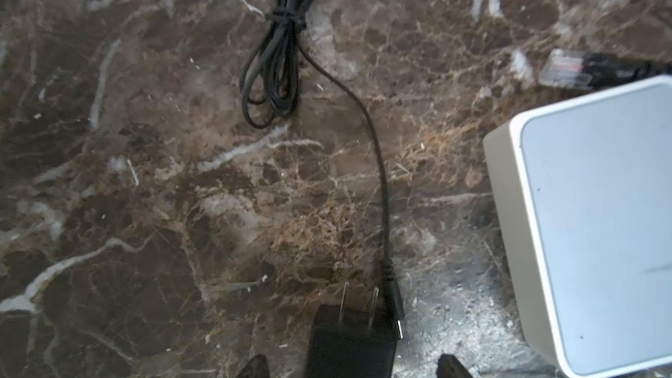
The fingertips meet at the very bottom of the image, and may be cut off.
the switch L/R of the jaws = Right
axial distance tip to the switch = 2.6 centimetres
